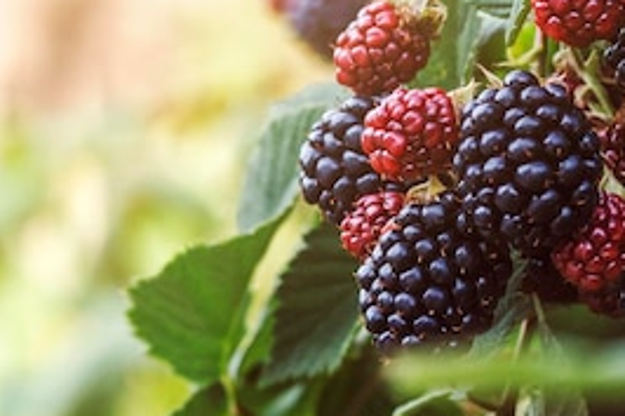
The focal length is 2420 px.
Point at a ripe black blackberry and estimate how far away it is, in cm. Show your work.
Position in the image: (527, 163)
Edges: (515, 71), (541, 252)
Size in the image = √((541 - 515)² + (252 - 71)²) = 183 px
True size ≈ 2.5 cm
Distance from the camera = focal length · true size / size in the image = 2420 · 2.5 / 183 = 33.1 cm
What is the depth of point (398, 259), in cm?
33.1
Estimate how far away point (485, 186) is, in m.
0.330
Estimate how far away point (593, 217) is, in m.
0.329
